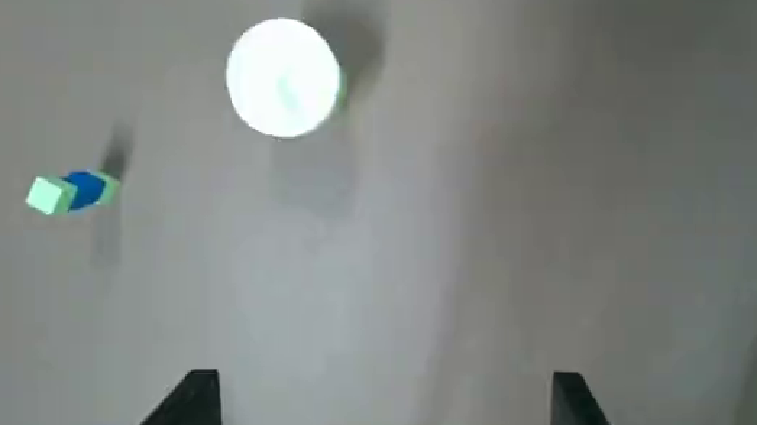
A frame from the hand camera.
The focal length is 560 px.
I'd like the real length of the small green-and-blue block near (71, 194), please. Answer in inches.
2.9 inches
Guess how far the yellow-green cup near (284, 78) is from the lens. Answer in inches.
14.4 inches
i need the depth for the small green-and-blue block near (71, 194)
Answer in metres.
0.413 metres
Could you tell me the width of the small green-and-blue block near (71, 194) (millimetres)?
29 millimetres
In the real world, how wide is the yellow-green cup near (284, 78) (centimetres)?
7.6 centimetres
